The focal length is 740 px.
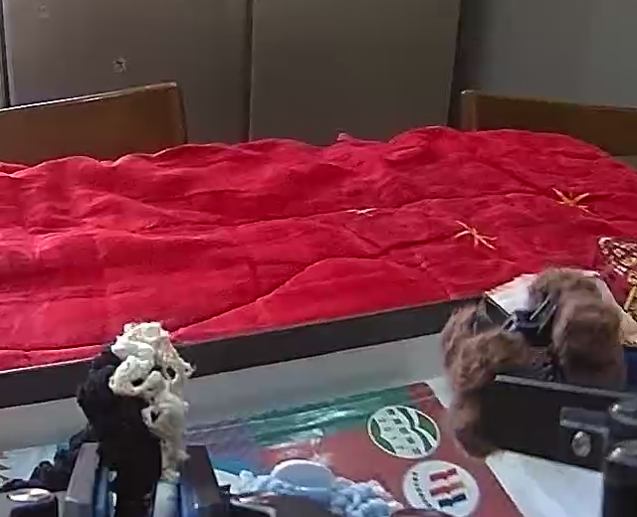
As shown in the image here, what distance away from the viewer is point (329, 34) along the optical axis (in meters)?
1.406

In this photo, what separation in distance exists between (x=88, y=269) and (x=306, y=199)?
0.166 meters

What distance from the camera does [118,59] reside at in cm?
127.4

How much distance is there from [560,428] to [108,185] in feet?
1.233

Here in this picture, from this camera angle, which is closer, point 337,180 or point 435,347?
point 435,347

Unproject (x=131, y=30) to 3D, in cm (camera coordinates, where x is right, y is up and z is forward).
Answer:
(-32.2, 41.4, 125.9)

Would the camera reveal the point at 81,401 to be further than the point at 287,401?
No

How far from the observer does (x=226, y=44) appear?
1.337 meters

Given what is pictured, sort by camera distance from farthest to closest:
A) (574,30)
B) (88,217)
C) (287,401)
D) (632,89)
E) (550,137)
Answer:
(574,30), (632,89), (550,137), (88,217), (287,401)

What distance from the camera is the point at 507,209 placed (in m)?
0.499

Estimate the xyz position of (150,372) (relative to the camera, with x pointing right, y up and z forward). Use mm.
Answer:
(-32, -22, 139)

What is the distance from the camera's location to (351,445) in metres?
0.280

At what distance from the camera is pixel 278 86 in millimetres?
1414

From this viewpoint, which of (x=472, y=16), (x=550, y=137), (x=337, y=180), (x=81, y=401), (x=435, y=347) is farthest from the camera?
(x=472, y=16)

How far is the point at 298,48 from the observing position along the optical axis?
4.574 feet

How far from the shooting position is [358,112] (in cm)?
150.6

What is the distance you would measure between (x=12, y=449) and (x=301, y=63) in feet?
4.092

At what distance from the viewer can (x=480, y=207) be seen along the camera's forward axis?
505 mm

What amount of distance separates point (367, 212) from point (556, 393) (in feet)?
1.071

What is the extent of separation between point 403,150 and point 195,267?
237mm

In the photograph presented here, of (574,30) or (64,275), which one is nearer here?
(64,275)

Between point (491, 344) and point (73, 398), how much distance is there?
15.3 cm

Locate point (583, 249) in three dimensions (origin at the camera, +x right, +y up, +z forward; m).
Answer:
(0.175, 0.007, 0.462)
